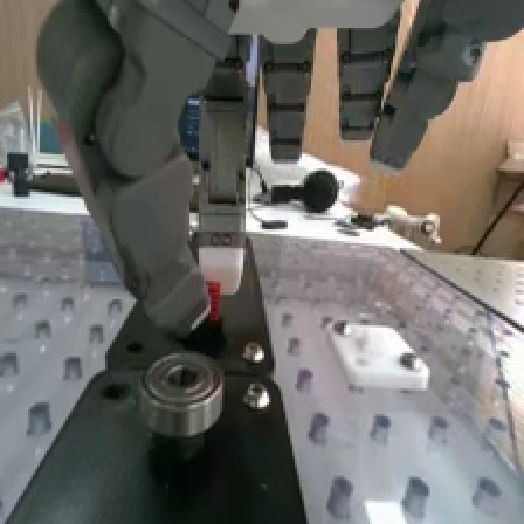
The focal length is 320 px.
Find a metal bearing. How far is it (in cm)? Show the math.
Pixel: (183, 394)
Opposite edges: (141, 395), (221, 395)
Size in the image = 221 - 141 = 80 px
Actual size ~ 2.1 cm
Depth = focal length * actual size / size in the image = 320 * 2.1 / 80 = 8.4 cm
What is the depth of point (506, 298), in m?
0.281
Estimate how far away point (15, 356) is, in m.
0.133
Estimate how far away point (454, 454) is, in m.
0.114
